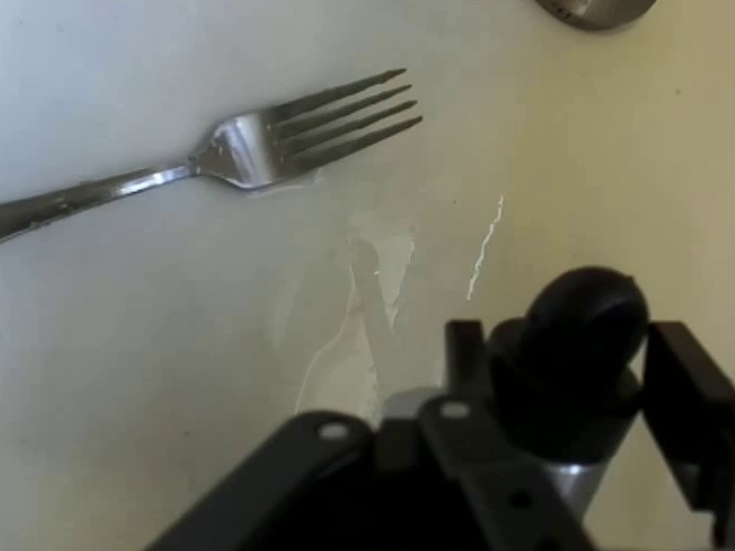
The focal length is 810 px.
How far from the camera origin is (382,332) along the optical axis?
31.0 cm

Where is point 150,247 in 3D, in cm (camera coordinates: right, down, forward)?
(-7.3, -0.9, 28.0)

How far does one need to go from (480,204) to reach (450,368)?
19.4 cm

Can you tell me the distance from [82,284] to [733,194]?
29.9cm

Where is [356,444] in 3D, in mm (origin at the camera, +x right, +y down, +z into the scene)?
(-1, 24, 115)

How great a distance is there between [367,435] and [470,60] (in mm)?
252

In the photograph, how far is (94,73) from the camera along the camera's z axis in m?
0.279

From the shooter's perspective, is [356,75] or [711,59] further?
[711,59]

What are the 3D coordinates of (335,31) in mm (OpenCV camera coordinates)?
(-12, -94, 317)

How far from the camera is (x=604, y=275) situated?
0.534 ft

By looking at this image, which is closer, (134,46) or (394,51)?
(134,46)

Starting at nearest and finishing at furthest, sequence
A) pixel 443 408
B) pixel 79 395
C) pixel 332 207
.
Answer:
1. pixel 443 408
2. pixel 79 395
3. pixel 332 207

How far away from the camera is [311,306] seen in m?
0.300

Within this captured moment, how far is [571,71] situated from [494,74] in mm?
41

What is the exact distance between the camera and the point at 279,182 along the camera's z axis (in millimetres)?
294

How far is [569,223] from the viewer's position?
35.0cm

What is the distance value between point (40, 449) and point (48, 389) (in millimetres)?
19

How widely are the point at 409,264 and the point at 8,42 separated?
15.7cm

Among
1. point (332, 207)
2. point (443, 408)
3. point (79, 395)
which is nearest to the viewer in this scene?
point (443, 408)

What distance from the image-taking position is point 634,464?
349 mm

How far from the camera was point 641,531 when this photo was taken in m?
0.347

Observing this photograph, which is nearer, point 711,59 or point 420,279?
point 420,279

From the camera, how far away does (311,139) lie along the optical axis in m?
0.298
